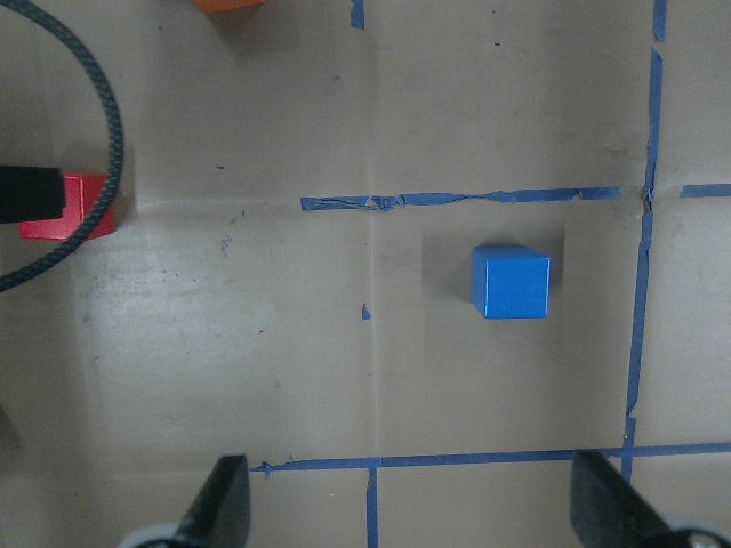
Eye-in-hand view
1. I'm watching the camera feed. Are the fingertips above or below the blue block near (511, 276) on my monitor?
Below
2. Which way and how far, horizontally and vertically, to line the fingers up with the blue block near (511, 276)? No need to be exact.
Right: 10 centimetres, then up: 3 centimetres
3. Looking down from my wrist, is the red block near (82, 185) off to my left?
Yes
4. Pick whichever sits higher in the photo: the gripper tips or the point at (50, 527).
The gripper tips
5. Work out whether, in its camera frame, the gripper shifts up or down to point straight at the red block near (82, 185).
Up
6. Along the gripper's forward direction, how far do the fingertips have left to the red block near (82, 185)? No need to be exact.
24 centimetres
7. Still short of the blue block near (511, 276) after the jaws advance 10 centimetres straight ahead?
Yes
